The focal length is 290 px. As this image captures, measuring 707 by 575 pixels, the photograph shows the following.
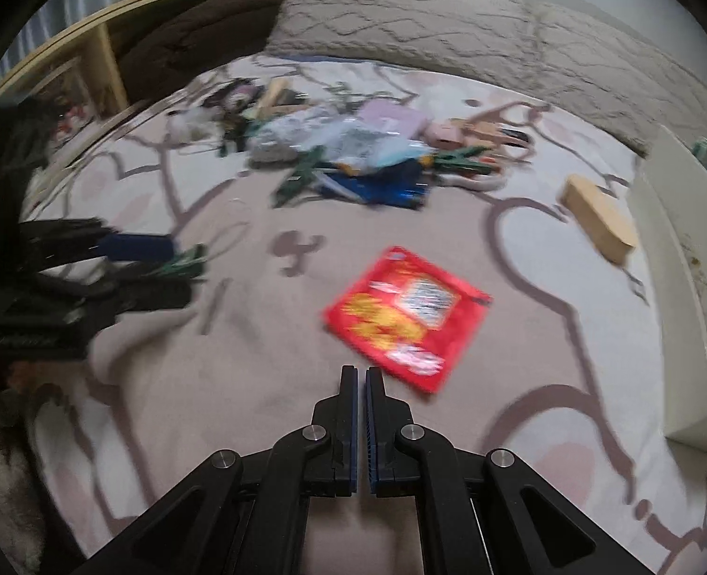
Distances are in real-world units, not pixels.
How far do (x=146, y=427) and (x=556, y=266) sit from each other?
256 mm

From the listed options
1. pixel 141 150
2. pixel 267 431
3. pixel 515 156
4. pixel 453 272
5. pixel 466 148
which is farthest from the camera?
pixel 141 150

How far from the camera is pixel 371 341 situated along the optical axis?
0.433ft

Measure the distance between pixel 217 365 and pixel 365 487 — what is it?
0.09 m

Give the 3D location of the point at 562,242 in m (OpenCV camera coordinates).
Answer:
(0.154, -0.035, 0.173)

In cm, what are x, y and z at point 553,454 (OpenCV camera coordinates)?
(9.2, 7.6, 9.4)

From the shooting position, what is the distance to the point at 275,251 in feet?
0.55

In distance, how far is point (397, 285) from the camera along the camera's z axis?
0.15 meters

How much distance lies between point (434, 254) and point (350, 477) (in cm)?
13.3

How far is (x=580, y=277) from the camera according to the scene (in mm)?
154

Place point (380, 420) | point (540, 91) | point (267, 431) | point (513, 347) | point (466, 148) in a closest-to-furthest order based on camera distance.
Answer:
point (380, 420), point (267, 431), point (513, 347), point (466, 148), point (540, 91)

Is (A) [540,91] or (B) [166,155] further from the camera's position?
(A) [540,91]

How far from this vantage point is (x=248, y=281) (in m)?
0.16

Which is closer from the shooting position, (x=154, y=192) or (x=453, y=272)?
(x=453, y=272)

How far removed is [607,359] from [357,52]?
0.72 meters

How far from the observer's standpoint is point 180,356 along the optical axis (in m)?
0.13

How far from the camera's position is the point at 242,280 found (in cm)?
15.7

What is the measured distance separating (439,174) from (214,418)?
8.81 inches

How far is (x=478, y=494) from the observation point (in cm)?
5.8

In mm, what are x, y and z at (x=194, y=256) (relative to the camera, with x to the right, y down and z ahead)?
(-106, -22, 173)

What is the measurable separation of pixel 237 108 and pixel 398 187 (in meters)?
0.29

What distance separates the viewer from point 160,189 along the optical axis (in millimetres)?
222

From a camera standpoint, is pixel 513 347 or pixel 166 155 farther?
pixel 166 155
